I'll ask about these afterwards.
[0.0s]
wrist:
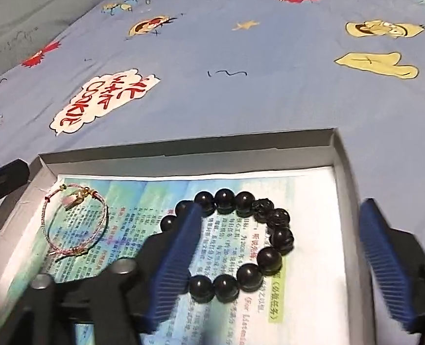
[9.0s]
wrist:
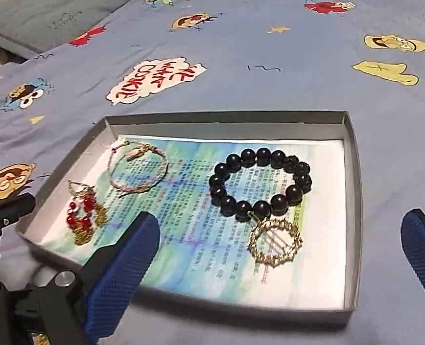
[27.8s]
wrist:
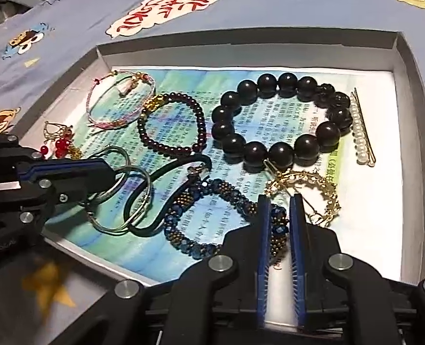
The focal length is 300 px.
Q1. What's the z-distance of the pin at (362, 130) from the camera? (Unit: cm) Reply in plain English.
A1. Roughly 15.8 cm from the viewpoint.

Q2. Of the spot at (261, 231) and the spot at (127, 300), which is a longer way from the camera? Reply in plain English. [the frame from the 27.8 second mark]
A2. The spot at (261, 231), by depth.

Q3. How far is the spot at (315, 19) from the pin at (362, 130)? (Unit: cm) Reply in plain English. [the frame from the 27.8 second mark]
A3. Approximately 17.2 cm.

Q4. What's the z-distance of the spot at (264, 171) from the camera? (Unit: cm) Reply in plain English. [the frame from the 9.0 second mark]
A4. 27.8 cm from the camera.

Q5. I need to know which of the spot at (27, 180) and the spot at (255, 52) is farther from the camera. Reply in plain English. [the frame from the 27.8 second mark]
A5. The spot at (255, 52) is more distant.

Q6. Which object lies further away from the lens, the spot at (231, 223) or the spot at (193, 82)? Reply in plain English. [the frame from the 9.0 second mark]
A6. That would be the spot at (193, 82).

